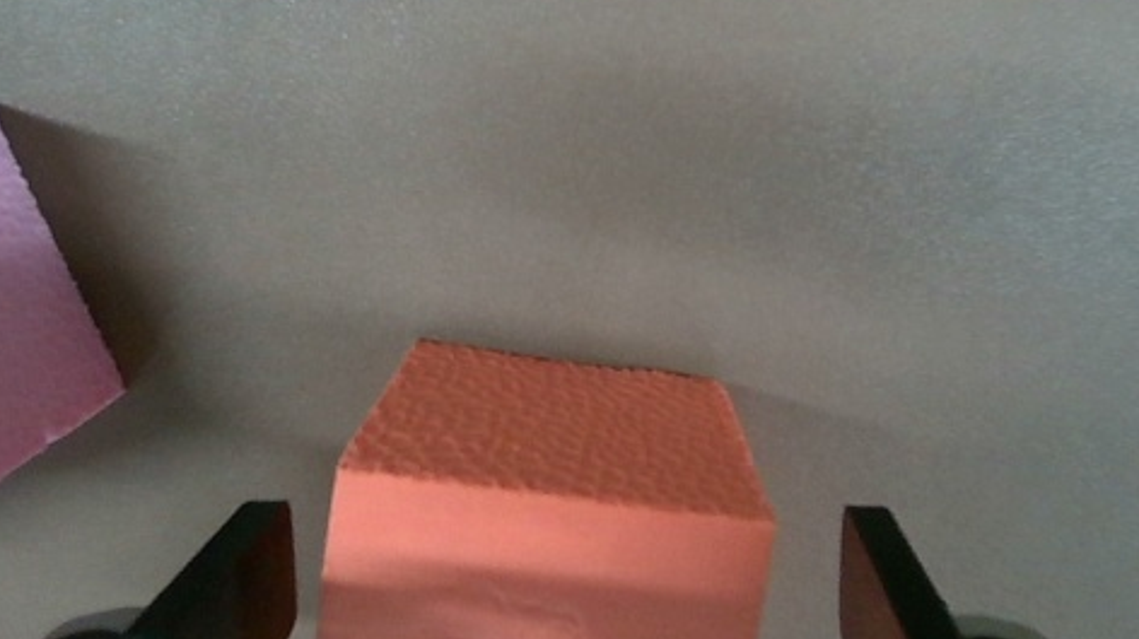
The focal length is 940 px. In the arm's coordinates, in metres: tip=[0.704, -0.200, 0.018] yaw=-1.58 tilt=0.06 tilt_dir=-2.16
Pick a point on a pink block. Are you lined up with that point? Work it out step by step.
Pink block: at (551, 531)
Going straight down, the gripper lands at: (566, 559)
Gap right in the picture ≈ 0.000 m
Gap up in the picture ≈ 0.024 m
Picture right, in the arm's axes = (cos(yaw), sin(yaw)) = (cos(-1.58), sin(-1.58)) = (-0.009, -1.000)
Picture up, in the arm's axes = (-sin(yaw), cos(yaw)) = (1.000, -0.009)
Move = gap right × picture right + gap up × picture up = 0.000 × (-0.009, -1.000) + 0.024 × (1.000, -0.009) = (0.024, 0.000) m
New position = tip + move = (0.704, -0.200) + (0.024, 0.000) = (0.728, -0.200) m
Length of the move = √(0.024² + 0.000²) = 0.024 m
Lined up (within 0.02 m)? 0.024 ≥ 0.02, so no
